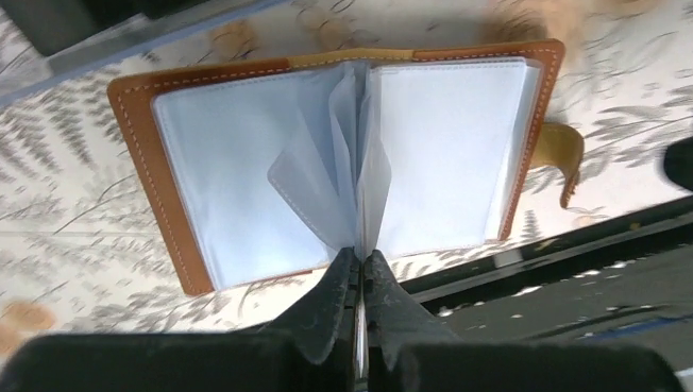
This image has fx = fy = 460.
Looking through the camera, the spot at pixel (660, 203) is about 0.221 metres away.
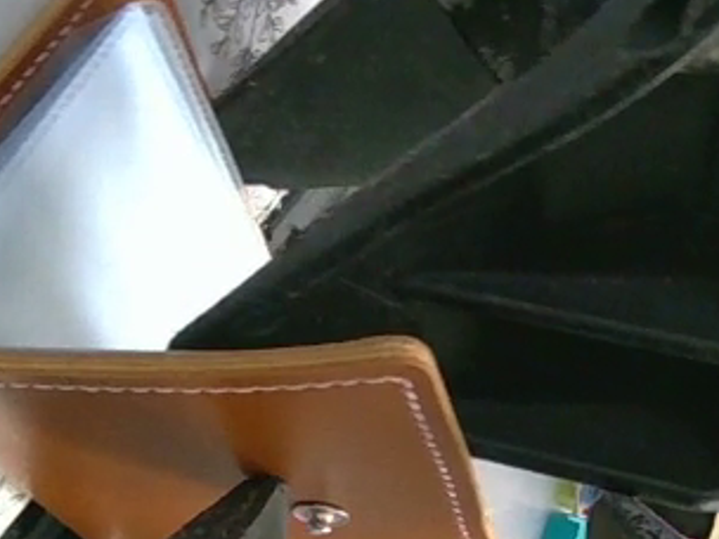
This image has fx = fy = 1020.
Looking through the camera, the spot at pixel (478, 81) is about 0.191 metres away.
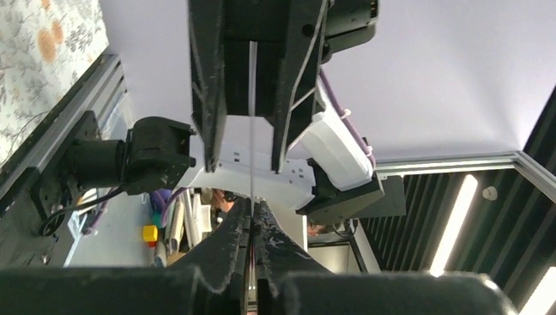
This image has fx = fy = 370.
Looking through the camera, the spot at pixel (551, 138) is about 2.533 metres away.
